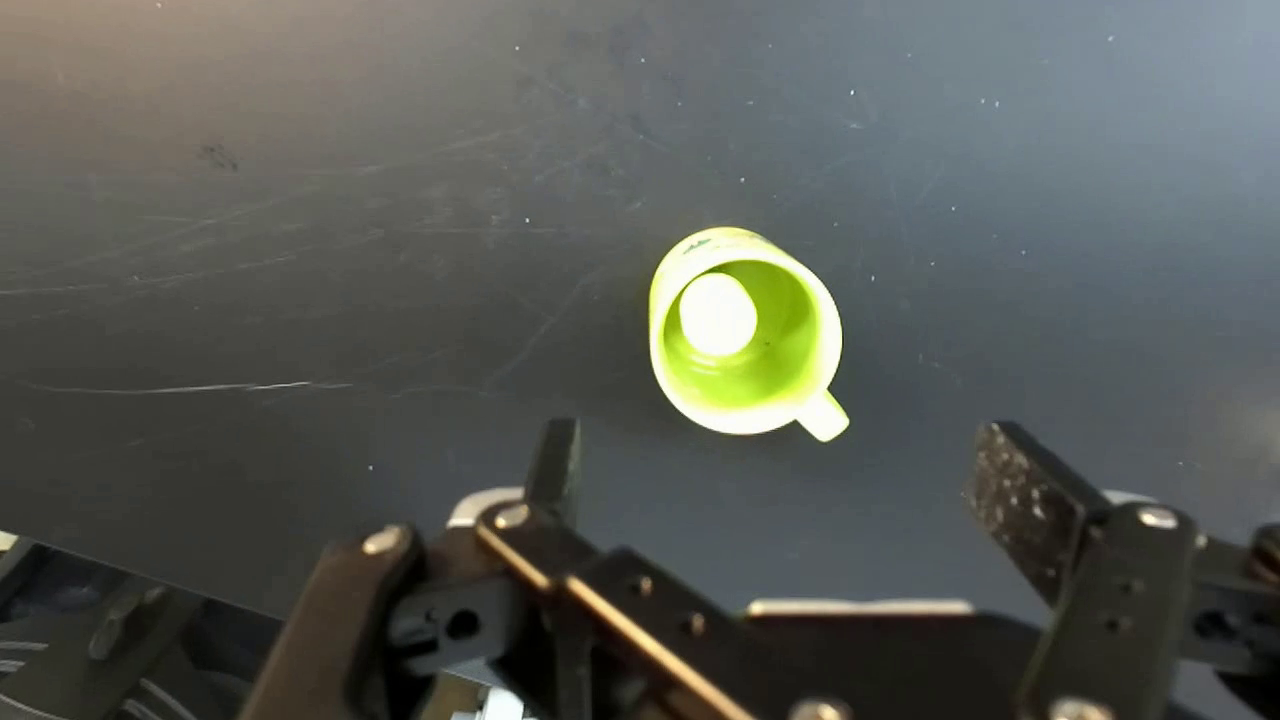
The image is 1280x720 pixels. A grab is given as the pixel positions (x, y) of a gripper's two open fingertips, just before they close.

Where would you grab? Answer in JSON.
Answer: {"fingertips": [[649, 400], [745, 229]]}

